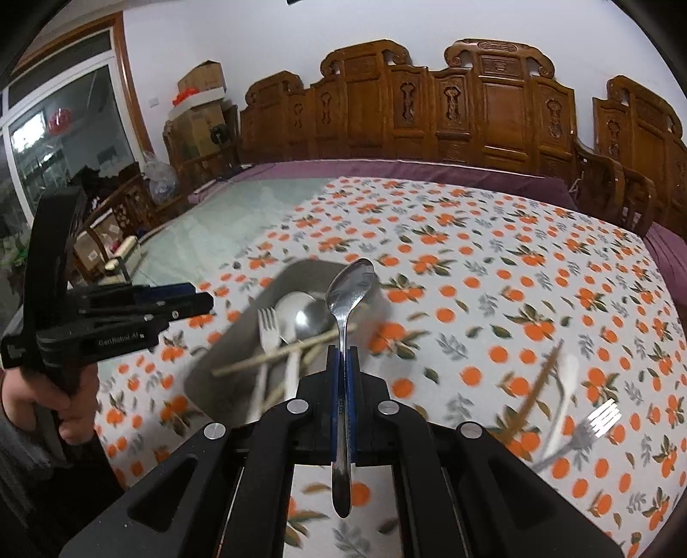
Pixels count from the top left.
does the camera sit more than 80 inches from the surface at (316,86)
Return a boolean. False
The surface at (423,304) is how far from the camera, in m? I'd estimate 0.302 meters.
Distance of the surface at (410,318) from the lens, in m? 0.290 meters, roughly.
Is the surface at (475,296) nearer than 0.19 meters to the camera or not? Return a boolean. False
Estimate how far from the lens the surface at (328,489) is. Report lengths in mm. 168 millimeters.
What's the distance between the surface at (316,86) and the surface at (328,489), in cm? Approximately 170.3 centimeters.
